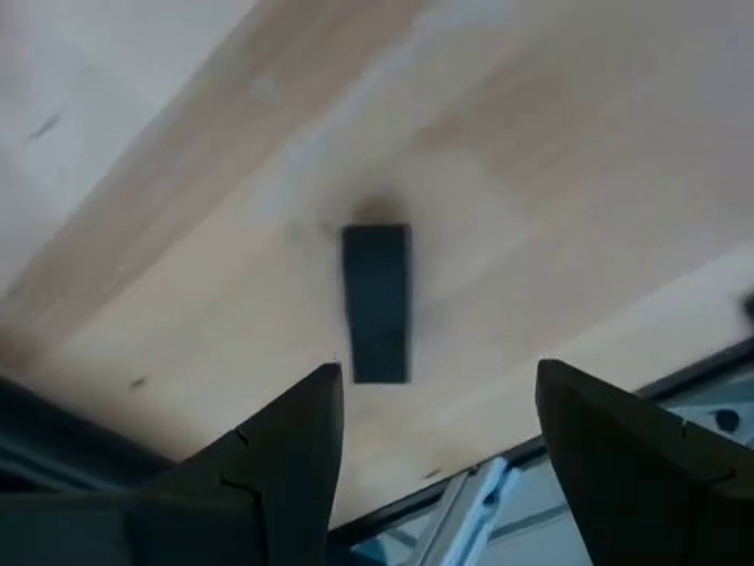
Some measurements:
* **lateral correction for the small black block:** left
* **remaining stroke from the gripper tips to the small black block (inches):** 2.1
